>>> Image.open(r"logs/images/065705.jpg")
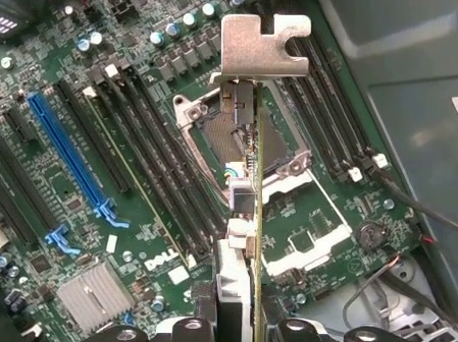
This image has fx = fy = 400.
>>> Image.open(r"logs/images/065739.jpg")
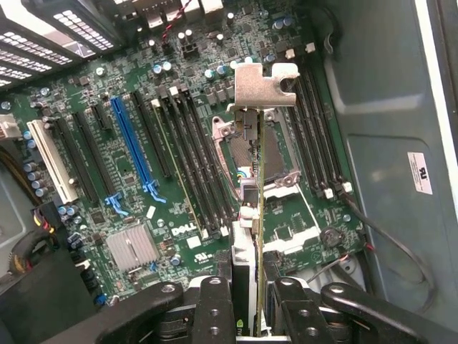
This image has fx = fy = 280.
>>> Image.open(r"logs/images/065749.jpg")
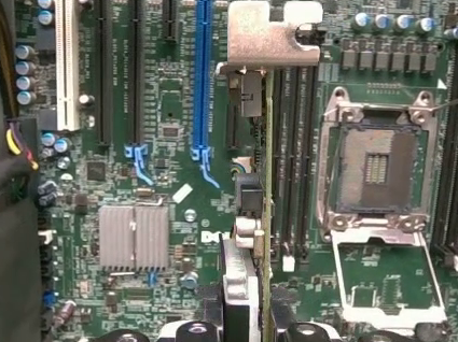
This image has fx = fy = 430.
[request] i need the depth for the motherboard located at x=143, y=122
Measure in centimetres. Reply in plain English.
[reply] It's about 26.7 cm away.
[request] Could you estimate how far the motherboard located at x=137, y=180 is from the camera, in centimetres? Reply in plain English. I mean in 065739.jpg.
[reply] That's 29.6 cm.
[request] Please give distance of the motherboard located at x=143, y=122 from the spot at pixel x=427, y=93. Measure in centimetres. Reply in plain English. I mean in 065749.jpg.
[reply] Roughly 18.1 cm.
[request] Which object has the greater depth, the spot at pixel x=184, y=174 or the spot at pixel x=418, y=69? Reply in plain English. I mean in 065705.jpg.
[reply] The spot at pixel x=184, y=174 sits farther back.
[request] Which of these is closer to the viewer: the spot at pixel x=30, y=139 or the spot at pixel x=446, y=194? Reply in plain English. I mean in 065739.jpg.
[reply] The spot at pixel x=446, y=194, it seems.
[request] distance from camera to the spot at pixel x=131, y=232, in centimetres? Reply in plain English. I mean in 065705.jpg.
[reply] It's about 30.2 cm away.
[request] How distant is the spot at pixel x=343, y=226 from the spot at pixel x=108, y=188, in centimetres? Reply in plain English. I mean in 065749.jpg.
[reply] approx 15.5 cm
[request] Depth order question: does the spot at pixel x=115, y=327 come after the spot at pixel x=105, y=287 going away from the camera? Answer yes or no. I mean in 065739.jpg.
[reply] No
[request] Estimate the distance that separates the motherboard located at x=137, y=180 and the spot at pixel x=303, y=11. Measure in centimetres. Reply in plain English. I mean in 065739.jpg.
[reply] ~23.8 cm
